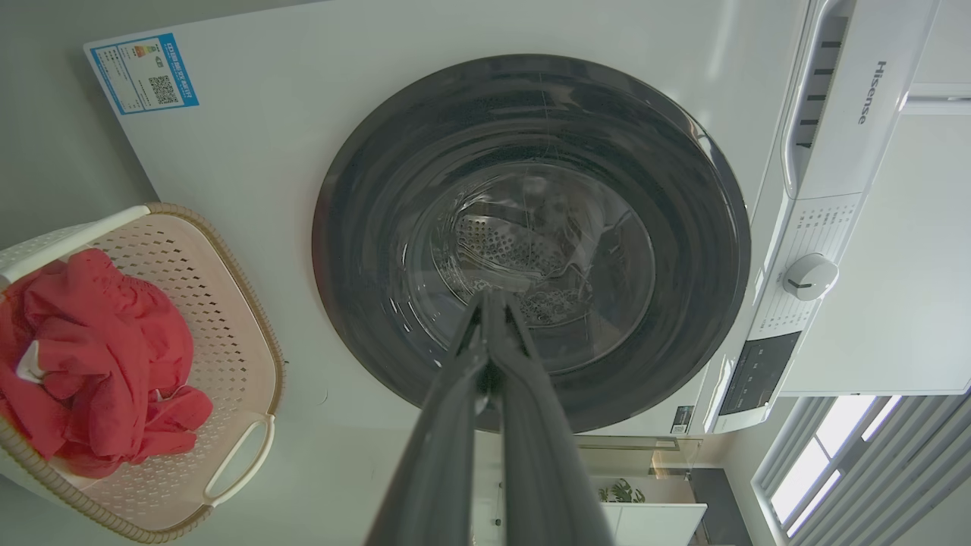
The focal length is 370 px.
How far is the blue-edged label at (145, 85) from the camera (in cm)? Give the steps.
True span ≈ 6.8 cm
Opposite edges: (136, 39), (151, 110)
Span in pixels = √((151 − 136)² + (110 − 39)²) = 73 px
Depth = focal length × true span ÷ span in pixels = 370 × 6.8 ÷ 73 = 34.5 cm
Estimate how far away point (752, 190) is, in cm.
38.1
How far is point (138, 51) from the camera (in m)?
0.355
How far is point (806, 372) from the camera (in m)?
0.504
